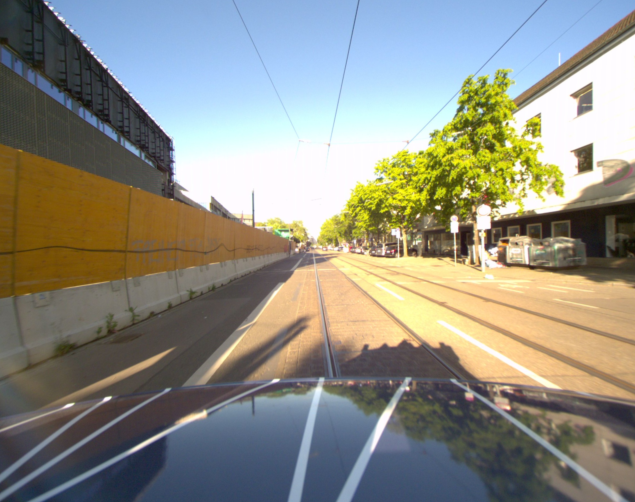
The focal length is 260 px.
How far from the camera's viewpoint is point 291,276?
15.0 metres

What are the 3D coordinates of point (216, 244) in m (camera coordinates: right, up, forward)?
(-4.22, 0.28, 10.80)

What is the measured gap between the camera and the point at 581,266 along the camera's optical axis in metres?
11.6

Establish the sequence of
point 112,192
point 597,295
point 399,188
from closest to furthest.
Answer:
1. point 112,192
2. point 597,295
3. point 399,188

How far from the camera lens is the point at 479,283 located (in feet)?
34.0

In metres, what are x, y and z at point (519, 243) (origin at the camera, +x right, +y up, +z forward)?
(10.97, 0.41, 13.68)

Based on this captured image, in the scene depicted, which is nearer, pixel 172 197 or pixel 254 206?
pixel 254 206

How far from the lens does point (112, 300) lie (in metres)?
5.25

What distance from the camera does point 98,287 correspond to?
4.97 metres

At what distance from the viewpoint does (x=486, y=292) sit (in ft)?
27.0

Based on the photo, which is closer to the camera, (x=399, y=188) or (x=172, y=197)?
(x=399, y=188)

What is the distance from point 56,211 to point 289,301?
547 cm

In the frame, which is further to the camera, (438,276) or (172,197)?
(172,197)

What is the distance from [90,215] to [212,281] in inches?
226

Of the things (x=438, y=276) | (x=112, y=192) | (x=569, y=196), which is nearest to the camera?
(x=112, y=192)

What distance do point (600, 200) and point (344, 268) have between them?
13.5 meters

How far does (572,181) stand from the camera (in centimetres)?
1450

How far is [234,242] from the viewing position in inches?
533

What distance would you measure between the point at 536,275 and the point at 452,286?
17.5 feet

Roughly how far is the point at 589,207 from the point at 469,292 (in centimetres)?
1099

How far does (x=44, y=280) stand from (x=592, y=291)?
542 inches

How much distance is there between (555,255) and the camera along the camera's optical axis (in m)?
11.6

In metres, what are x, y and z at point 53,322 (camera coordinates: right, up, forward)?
(-4.14, -1.12, 4.11)
